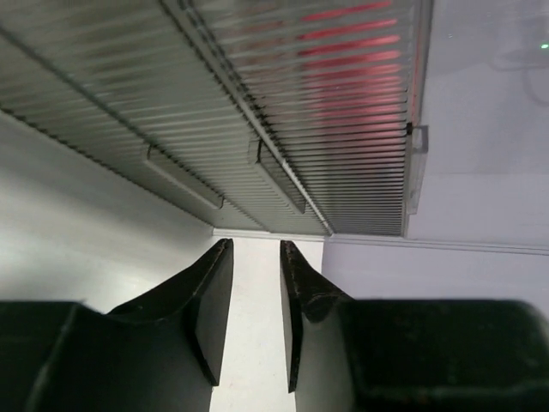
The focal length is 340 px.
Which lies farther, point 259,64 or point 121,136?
point 121,136

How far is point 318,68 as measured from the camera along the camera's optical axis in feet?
0.306

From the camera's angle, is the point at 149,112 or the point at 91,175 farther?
the point at 91,175

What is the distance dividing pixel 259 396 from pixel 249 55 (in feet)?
1.382

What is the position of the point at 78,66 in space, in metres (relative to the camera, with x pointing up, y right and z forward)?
(0.044, -0.059, 0.104)

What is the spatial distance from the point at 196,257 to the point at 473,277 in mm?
637

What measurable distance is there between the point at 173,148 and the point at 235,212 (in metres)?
0.092

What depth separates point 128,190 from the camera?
0.207m

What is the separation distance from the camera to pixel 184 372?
0.069 metres

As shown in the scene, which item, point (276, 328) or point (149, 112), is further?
point (276, 328)

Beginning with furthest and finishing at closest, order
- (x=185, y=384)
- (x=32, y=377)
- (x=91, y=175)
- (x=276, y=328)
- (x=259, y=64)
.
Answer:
(x=276, y=328)
(x=91, y=175)
(x=259, y=64)
(x=185, y=384)
(x=32, y=377)

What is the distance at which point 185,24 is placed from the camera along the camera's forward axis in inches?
3.31

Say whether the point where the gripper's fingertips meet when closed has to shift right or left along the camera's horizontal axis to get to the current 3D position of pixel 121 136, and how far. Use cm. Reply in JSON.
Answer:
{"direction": "left", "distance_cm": 5.8}

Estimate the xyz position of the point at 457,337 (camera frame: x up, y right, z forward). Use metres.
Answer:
(-0.012, 0.018, 0.032)

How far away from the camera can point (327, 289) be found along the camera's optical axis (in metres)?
0.087

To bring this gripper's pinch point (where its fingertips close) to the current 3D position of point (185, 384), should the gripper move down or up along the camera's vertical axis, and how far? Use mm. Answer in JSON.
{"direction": "down", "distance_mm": 20}

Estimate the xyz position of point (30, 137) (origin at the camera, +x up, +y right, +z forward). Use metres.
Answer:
(0.032, -0.108, 0.151)

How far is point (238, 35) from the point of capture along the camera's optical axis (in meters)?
0.086

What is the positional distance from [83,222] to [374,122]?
0.153 m

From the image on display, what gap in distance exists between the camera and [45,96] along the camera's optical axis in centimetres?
12.3

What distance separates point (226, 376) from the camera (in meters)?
0.331

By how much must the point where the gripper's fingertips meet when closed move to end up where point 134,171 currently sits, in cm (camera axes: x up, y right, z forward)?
(3.8, -6.9, 3.7)

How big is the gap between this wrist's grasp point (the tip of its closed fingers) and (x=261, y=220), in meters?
0.091

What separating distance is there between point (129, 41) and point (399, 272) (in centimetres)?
74.7

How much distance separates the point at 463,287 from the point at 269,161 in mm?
701

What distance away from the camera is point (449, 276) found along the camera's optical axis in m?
0.701

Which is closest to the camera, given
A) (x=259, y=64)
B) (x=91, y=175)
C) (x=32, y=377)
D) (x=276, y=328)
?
(x=32, y=377)
